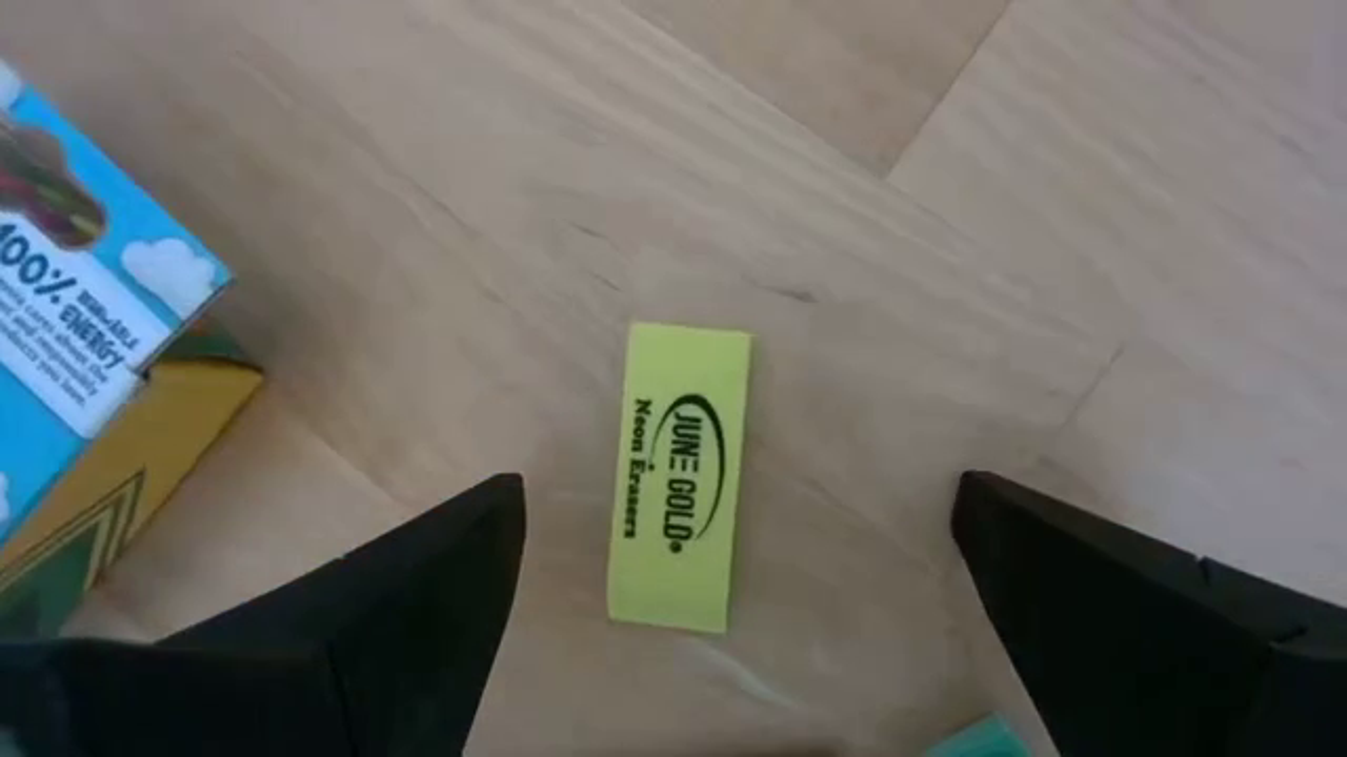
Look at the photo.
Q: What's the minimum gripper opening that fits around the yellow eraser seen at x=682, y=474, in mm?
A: 20 mm
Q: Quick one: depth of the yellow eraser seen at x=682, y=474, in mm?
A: 108 mm
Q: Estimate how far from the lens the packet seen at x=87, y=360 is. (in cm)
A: 9.6 cm
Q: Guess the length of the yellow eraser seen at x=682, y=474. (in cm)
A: 4.7 cm
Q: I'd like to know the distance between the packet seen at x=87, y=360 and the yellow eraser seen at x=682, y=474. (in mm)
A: 87 mm
